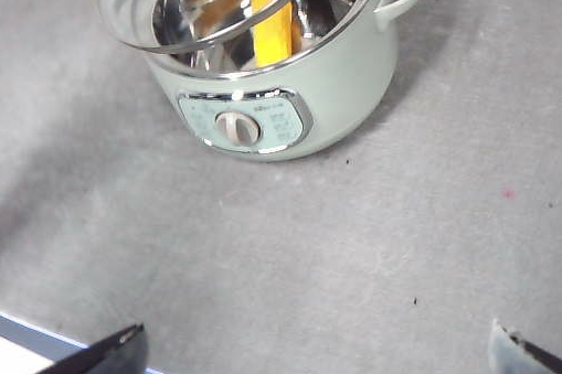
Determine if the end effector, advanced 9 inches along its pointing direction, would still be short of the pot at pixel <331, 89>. yes
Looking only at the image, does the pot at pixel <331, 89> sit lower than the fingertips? no
